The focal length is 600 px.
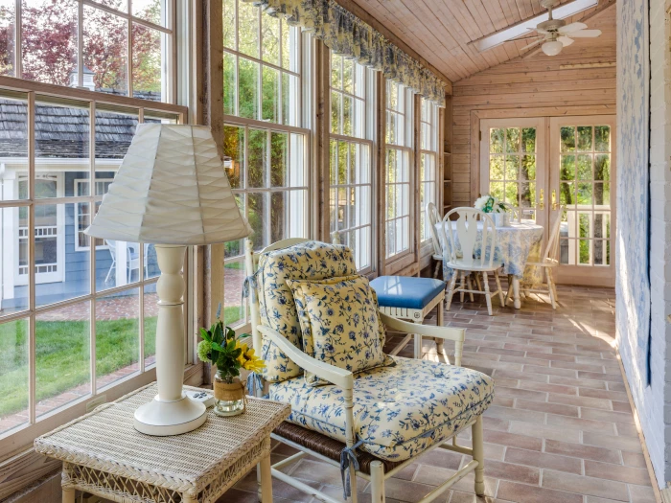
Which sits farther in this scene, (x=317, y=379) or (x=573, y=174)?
(x=573, y=174)

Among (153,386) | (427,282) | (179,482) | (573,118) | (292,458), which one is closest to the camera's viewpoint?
(179,482)

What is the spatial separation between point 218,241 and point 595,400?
2.79 metres

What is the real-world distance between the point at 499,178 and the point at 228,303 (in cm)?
562

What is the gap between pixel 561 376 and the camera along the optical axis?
155 inches

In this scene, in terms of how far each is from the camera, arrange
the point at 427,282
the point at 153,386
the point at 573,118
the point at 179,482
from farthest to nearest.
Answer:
the point at 573,118
the point at 427,282
the point at 153,386
the point at 179,482

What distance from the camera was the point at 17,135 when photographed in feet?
5.82

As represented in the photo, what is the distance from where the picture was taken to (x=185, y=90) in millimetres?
2516

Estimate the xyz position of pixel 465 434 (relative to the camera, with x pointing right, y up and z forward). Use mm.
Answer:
(656, -924, 3021)

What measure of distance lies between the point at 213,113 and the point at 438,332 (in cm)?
136

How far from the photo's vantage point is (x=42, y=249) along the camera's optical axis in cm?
189

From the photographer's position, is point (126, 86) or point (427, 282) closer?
point (126, 86)

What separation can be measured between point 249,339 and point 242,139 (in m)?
1.02

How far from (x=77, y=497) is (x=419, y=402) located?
1.13 meters

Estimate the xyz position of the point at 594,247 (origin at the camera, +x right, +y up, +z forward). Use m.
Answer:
(3.20, 0.05, 7.39)

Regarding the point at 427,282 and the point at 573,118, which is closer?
the point at 427,282

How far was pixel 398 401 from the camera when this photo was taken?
2086mm

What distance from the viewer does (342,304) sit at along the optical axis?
93.9 inches

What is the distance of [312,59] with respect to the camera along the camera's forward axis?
369 cm

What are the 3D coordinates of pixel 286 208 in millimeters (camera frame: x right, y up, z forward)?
(-291, 254, 3525)

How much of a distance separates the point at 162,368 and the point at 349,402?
62cm

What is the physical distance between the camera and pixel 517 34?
19.3 ft

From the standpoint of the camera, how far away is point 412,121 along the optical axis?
6.26 m
